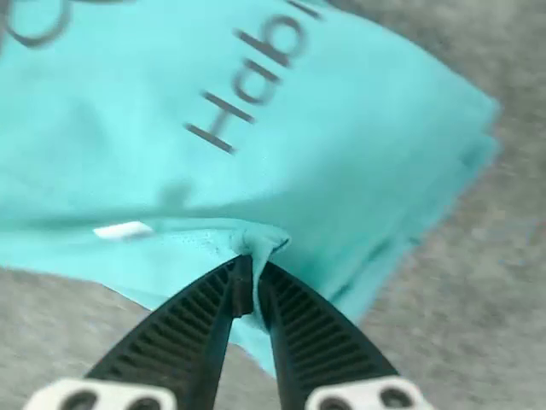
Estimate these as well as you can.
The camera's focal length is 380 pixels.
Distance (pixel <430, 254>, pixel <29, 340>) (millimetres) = 206
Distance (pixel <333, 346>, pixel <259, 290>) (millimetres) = 39
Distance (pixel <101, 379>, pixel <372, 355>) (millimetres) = 57
